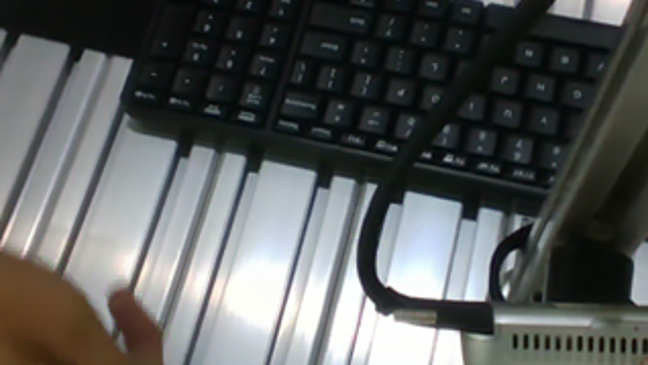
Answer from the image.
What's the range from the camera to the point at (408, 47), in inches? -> Close to 19 inches.
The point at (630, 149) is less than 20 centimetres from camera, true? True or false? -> False.
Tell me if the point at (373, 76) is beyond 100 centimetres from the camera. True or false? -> False.
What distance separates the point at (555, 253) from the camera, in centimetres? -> It's 31 centimetres away.
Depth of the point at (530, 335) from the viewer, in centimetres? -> About 26 centimetres from the camera.
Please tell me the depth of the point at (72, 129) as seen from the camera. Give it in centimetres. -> 51 centimetres, roughly.
